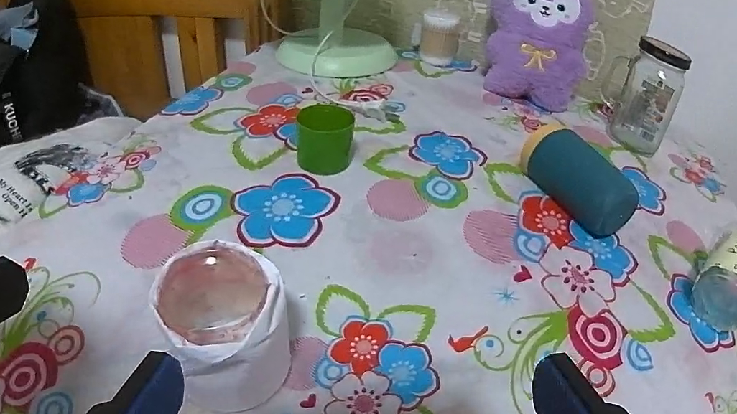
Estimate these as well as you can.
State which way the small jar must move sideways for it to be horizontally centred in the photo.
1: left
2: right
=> 1: left
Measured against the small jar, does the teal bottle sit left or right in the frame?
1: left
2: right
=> 1: left
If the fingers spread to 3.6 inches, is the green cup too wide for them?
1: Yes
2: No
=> 2: No
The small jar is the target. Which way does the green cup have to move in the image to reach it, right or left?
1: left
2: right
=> 2: right
